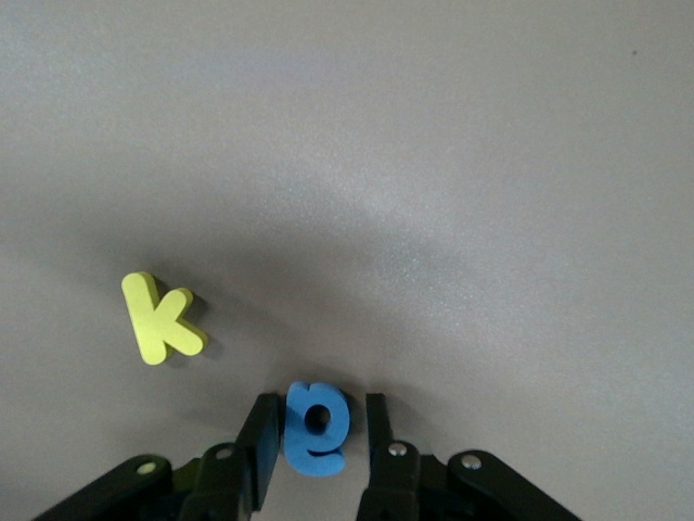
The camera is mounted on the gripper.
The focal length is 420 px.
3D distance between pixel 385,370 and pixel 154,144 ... 120 mm
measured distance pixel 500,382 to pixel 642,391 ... 59 mm
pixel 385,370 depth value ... 160 mm
